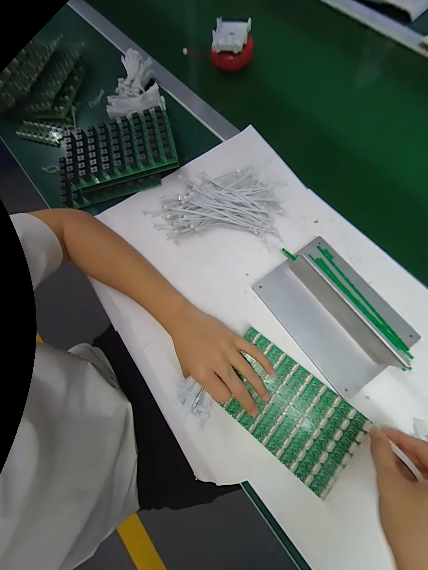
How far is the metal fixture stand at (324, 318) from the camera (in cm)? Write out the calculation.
Edges: (302, 247), (403, 369)
Real size ≈ 22.0 cm
Size in the image = √((403 - 302)² + (369 - 247)²) = 158 px
Focal length ≈ 210 px
Depth = focal length · real size / size in the image = 210 · 22.0 / 158 = 29.2 cm
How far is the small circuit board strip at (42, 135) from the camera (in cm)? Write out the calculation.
Edges: (18, 127), (63, 138)
Real size ≈ 9.9 cm
Size in the image = √((63 - 18)² + (138 - 127)²) = 46 px
Depth = focal length · real size / size in the image = 210 · 9.9 / 46 = 45.2 cm
